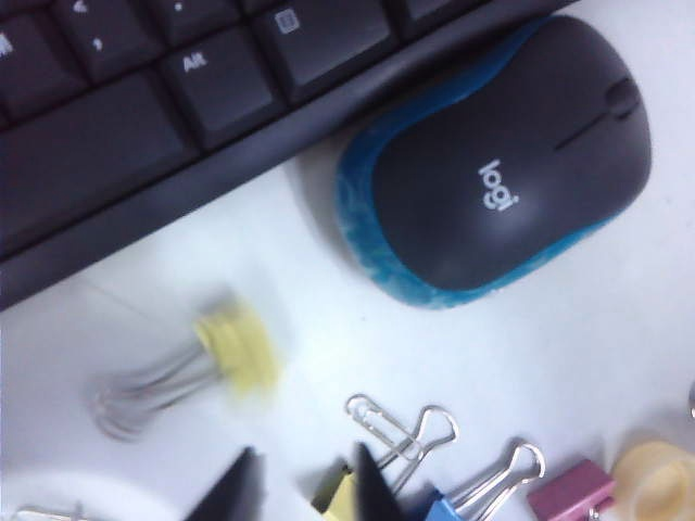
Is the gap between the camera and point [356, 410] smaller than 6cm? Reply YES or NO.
NO
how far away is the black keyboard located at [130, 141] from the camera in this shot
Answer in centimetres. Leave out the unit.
10.9
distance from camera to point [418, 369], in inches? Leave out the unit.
5.9
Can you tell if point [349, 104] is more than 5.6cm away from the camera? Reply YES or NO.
YES
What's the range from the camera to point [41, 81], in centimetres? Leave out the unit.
10.2
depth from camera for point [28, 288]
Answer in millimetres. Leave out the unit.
114
